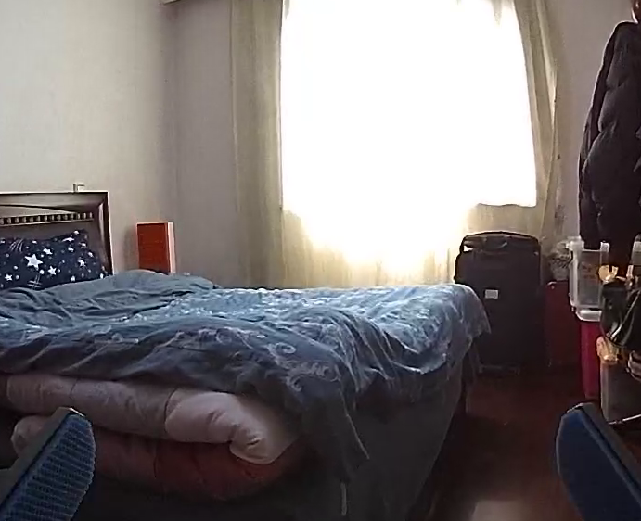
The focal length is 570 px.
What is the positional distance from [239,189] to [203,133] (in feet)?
1.630

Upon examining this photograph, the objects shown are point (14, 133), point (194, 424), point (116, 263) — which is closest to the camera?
point (194, 424)

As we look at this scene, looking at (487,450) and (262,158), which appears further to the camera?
(262,158)

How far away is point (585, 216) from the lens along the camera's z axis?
1739 millimetres

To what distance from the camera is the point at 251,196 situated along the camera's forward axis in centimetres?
361.1

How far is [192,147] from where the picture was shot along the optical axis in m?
3.762

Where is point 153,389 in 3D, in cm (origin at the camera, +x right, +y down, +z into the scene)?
(-25.6, 19.9, 83.3)

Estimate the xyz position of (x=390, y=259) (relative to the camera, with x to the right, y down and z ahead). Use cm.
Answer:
(40.7, -0.7, 332.4)

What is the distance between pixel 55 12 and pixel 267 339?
286.3 centimetres

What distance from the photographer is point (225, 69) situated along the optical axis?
3642mm

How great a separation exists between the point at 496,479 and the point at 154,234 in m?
2.464

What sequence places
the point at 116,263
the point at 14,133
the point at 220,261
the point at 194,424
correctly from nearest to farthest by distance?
1. the point at 194,424
2. the point at 14,133
3. the point at 116,263
4. the point at 220,261

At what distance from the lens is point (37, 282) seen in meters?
2.247

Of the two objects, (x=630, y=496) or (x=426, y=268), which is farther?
(x=426, y=268)

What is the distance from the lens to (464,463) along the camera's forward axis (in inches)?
76.30

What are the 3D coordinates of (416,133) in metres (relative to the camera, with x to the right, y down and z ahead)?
(0.560, -0.734, 3.218)

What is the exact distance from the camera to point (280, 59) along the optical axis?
136.95 inches

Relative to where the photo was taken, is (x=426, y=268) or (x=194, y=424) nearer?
(x=194, y=424)

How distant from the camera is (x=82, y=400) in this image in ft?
2.853

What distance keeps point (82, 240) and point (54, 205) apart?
297mm

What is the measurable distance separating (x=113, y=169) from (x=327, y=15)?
165.2 cm

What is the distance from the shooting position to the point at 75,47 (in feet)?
9.704

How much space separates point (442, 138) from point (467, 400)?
148.5 centimetres
